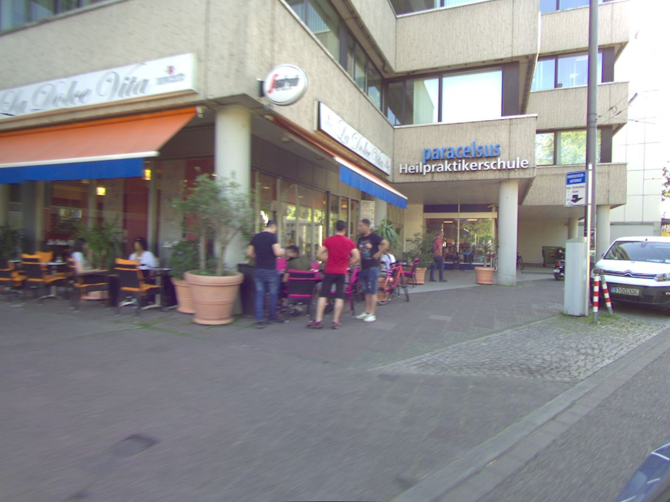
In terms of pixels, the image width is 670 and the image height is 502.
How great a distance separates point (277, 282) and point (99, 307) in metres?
3.37

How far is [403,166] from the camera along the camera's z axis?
15.0 metres

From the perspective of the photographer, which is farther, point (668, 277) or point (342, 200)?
point (342, 200)

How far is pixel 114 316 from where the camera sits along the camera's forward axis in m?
6.70

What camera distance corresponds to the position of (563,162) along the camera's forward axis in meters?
21.6

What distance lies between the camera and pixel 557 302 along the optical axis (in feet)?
34.7

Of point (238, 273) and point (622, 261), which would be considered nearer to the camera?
point (238, 273)

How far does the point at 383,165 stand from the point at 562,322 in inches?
287

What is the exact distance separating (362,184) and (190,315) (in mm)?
4126

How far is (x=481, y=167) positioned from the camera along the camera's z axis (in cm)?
1417

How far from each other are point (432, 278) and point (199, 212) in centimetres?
1045

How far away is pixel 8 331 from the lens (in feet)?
18.2

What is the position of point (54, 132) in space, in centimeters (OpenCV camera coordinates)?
(-567, -231, 832)

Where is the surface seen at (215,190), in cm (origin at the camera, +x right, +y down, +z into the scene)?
(-189, -92, 657)

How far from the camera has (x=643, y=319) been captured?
8647mm

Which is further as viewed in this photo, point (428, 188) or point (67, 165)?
point (428, 188)

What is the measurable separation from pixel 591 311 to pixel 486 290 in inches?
132

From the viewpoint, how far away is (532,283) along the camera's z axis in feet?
49.1

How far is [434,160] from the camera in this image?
14715 mm

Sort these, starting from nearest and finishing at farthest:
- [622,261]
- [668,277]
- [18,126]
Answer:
[18,126], [668,277], [622,261]

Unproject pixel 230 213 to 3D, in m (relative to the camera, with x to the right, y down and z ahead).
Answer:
(-1.75, -0.61, 6.95)

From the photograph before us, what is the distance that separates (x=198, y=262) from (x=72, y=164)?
262 cm

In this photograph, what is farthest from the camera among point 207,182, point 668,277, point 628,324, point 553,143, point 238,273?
point 553,143
